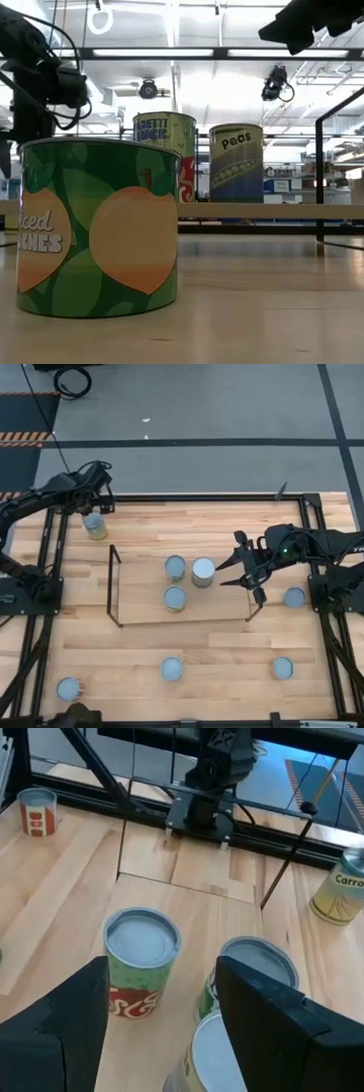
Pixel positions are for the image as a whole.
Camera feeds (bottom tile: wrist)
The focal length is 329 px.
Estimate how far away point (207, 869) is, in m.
0.57
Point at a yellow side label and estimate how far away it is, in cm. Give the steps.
Pixel: (346, 884)
Endpoints: (325, 920), (357, 877)
Size in pixels = √((357 - 325)² + (920 - 877)²) = 54 px
Physical size ≈ 8.1 cm
Distance from the camera = focal length · physical size / size in pixels = 329 · 8.1 / 54 = 49.4 cm
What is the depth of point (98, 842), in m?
0.58
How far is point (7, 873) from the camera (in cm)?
49.5
